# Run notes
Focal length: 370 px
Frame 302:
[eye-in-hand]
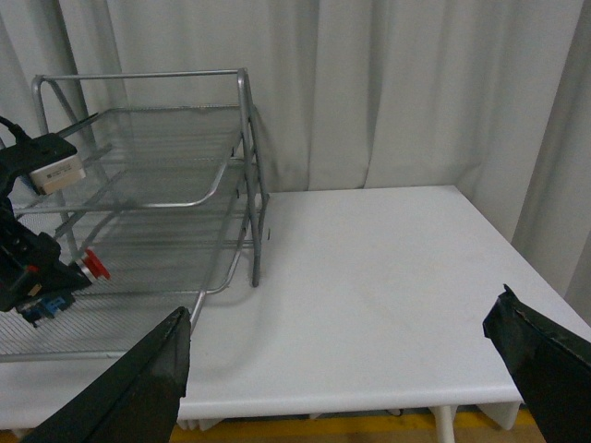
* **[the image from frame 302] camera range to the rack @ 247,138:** 0.483 meters.
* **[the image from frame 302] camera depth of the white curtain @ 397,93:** 0.647 meters.
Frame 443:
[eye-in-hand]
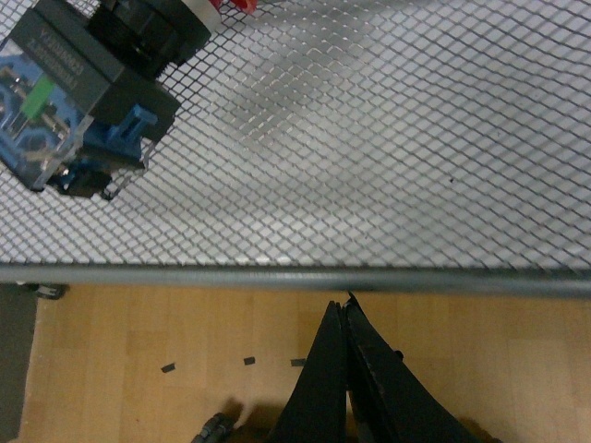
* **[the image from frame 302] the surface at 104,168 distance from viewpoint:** 0.596 meters.
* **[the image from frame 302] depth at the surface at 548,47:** 0.573 meters.
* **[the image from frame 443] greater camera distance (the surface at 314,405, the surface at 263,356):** The surface at 263,356.
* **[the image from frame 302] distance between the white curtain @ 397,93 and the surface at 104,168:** 0.514 meters.
